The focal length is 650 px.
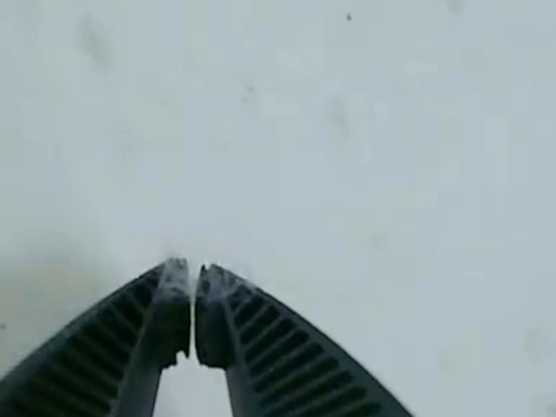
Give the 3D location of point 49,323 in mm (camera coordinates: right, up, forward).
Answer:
(-58, -30, 164)

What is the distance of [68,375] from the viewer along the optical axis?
10.0 centimetres

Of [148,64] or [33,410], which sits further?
[148,64]

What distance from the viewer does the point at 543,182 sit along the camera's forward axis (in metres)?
0.210

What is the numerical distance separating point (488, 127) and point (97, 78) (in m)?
0.119

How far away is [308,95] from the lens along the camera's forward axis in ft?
0.640

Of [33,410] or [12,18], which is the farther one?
[12,18]

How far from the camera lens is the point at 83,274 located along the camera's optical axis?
0.554 ft

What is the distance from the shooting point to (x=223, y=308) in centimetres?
12.2

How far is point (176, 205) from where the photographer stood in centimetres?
17.9

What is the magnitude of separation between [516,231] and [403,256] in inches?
1.47

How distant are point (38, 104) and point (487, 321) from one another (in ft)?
0.463

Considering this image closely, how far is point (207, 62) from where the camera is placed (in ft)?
0.619

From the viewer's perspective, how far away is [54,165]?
0.563 ft

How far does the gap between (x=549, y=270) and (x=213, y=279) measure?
120mm

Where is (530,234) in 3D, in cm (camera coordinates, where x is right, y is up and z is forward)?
(7.6, -0.8, 20.5)

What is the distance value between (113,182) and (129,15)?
50 millimetres

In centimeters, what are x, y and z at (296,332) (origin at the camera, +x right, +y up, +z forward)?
(0.3, -2.1, 11.2)

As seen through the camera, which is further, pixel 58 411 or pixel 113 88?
pixel 113 88

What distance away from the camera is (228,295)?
4.89 inches
